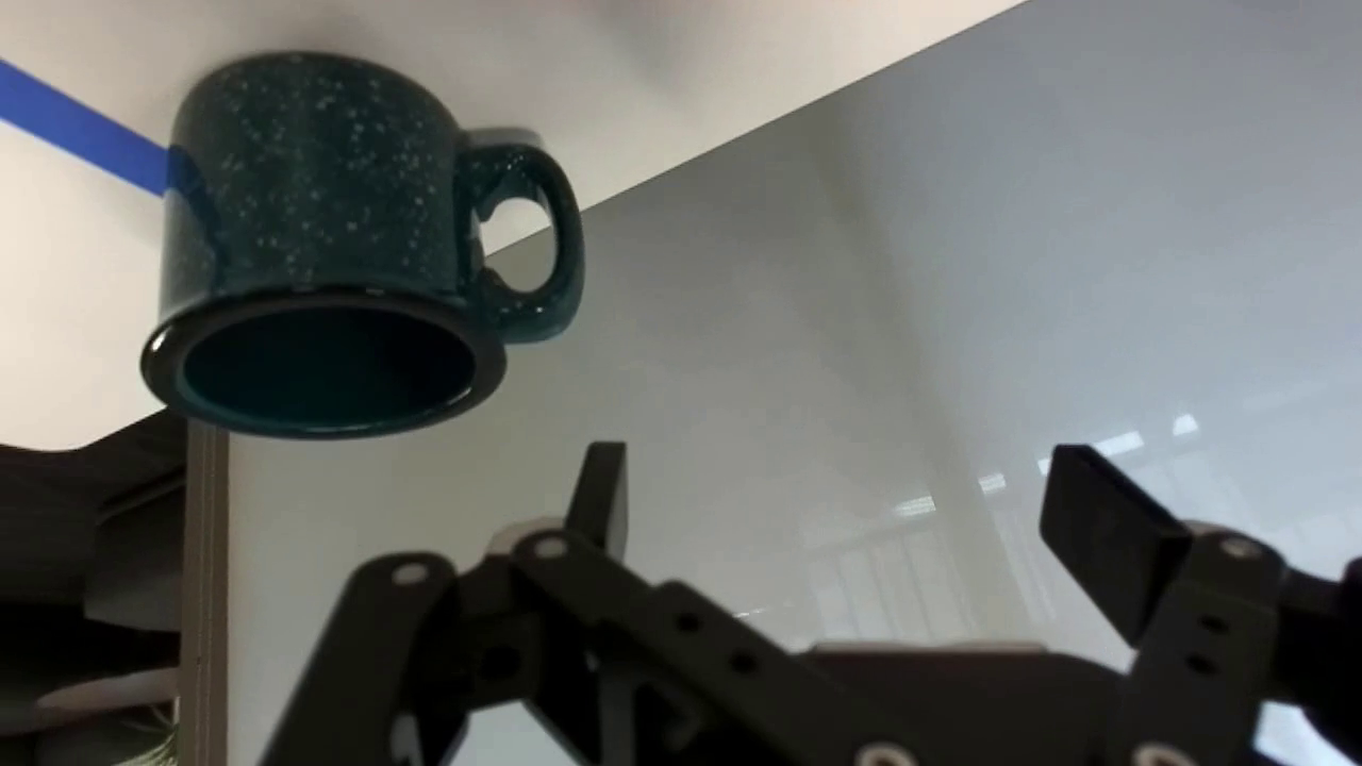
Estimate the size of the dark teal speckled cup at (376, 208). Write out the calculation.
Real span ≈ 12.3 cm
Endpoints: (347, 439), (394, 71)
Span in the image = sqrt((394 - 347)^2 + (439 - 71)^2) = 371 px
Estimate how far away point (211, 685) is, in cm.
129.3
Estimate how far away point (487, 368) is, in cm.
26.5
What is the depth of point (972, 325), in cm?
89.7
